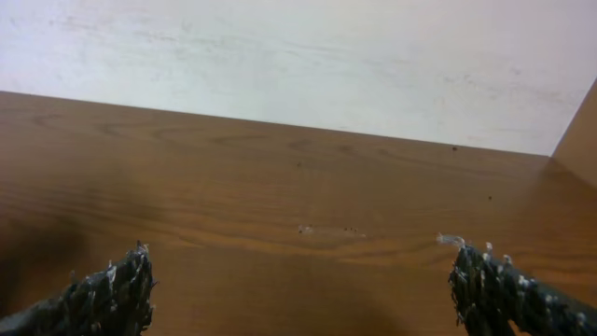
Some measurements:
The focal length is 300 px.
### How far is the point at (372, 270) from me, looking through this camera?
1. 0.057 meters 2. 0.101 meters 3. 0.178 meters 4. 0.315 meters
4

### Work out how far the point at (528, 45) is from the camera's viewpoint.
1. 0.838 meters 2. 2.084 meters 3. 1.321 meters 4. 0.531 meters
4

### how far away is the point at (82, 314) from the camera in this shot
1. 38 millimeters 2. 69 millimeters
2

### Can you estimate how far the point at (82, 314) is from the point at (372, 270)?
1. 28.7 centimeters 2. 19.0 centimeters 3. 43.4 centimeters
1

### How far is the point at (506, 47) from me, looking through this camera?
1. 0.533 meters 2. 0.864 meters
1

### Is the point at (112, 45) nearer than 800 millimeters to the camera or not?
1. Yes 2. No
1

